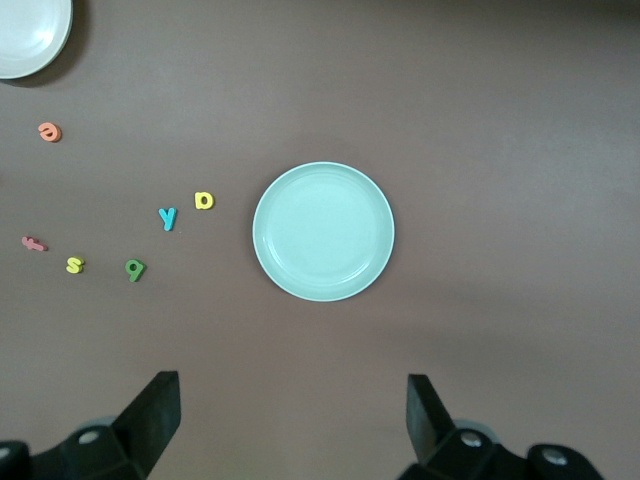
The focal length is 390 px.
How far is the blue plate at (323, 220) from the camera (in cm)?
54.9
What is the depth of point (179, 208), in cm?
56.8
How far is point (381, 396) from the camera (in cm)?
60.9
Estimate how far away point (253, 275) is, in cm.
58.3
